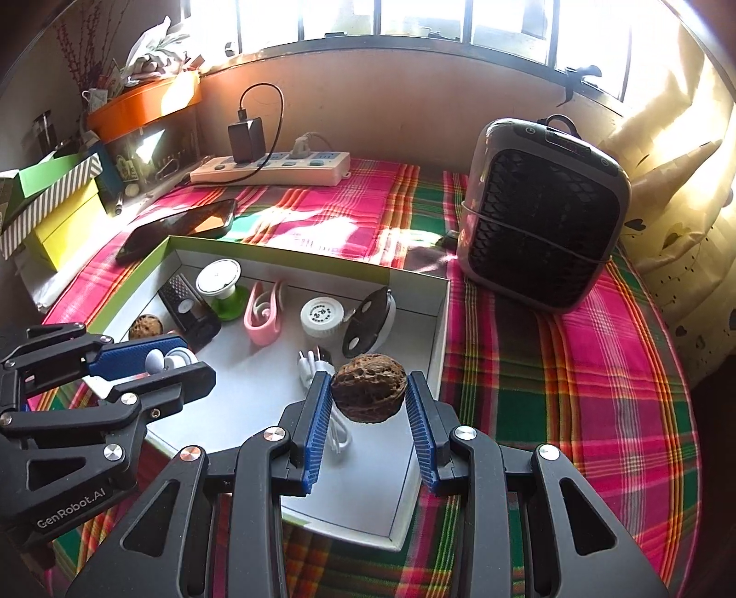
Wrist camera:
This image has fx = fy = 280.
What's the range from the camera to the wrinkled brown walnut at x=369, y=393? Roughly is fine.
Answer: roughly 103 millimetres
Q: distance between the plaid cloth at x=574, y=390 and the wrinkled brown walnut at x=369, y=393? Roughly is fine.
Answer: roughly 154 millimetres
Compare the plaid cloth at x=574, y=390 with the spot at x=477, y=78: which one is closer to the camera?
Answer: the plaid cloth at x=574, y=390
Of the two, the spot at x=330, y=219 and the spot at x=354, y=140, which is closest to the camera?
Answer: the spot at x=330, y=219
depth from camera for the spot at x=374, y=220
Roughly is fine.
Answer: roughly 281 millimetres
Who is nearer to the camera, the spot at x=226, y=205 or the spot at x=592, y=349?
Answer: the spot at x=592, y=349
